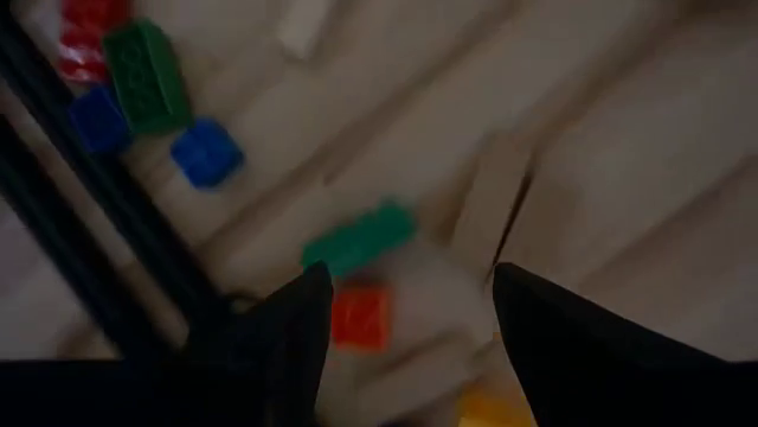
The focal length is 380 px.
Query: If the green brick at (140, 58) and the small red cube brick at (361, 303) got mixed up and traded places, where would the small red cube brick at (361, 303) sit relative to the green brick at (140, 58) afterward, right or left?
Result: left
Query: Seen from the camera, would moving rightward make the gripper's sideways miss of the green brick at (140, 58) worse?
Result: yes
